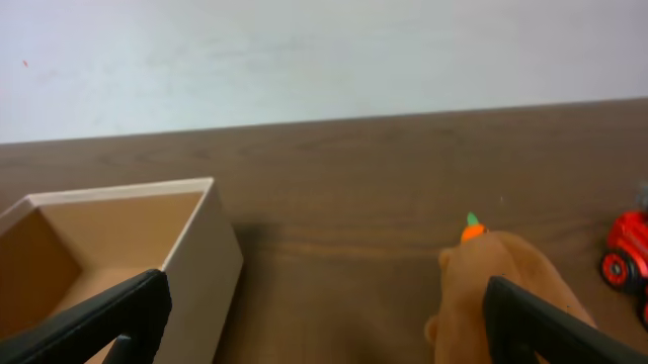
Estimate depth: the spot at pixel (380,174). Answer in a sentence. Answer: Along the camera's viewing axis, the spot at pixel (380,174) is 17.2 in out.
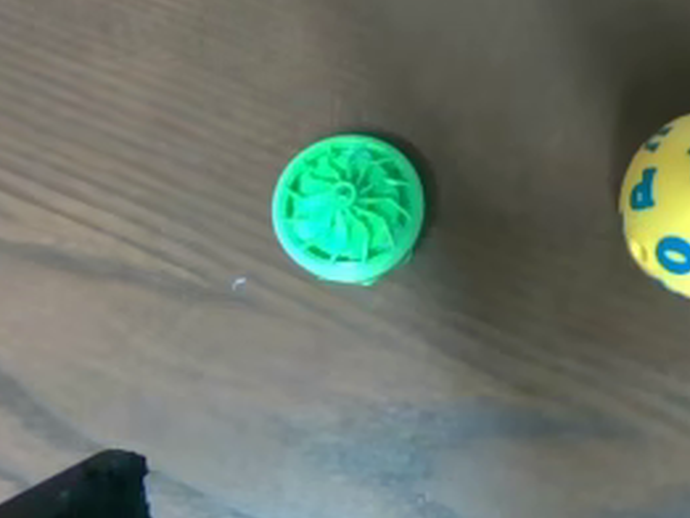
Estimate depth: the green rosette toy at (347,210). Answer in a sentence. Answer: Along the camera's viewing axis, the green rosette toy at (347,210) is 11.8 in out.
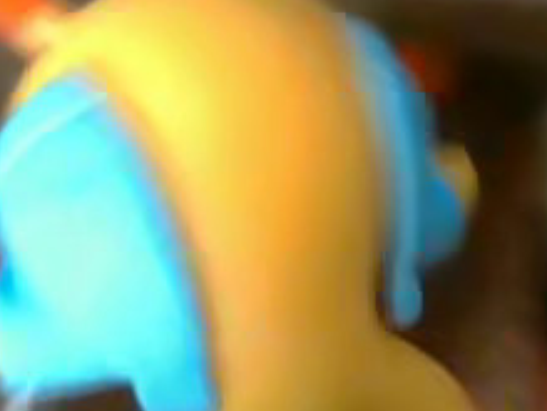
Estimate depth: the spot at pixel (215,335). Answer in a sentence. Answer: Along the camera's viewing axis, the spot at pixel (215,335) is 3.4 in out.
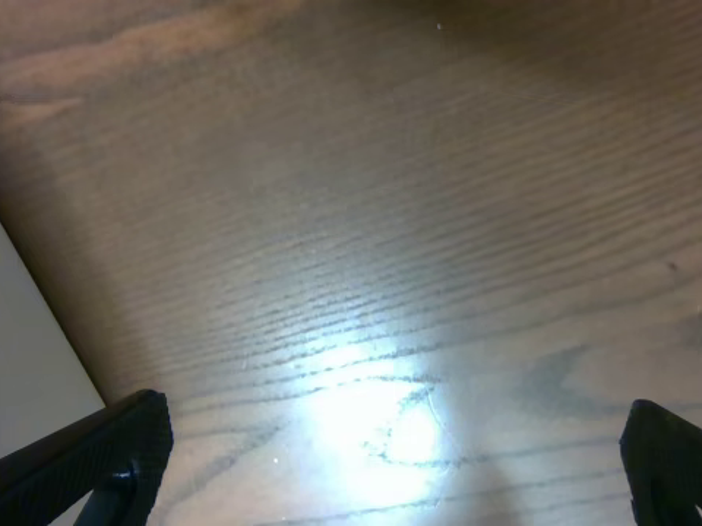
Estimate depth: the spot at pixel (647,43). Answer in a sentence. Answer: Along the camera's viewing axis, the spot at pixel (647,43) is 7.4 in out.
